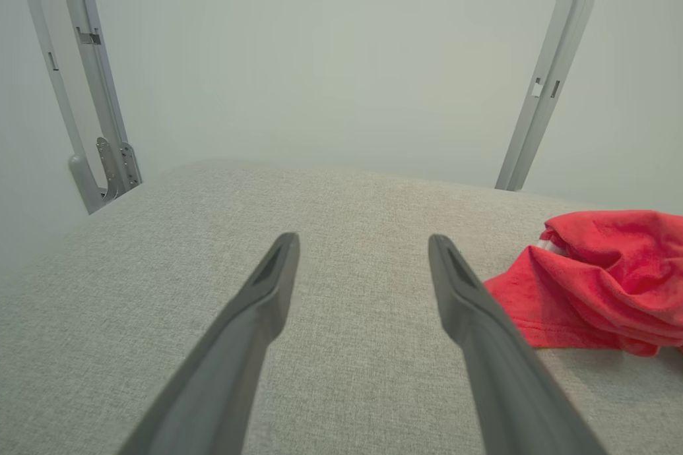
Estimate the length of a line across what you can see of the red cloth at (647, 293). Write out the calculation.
Real span: about 9.4 cm
Opposite edges: (630, 352), (672, 216)
Apparent span = sqrt((672 - 630)^2 + (352 - 216)^2) = 142 px
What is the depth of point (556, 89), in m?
0.673
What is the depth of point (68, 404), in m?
0.178
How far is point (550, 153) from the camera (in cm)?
74.3
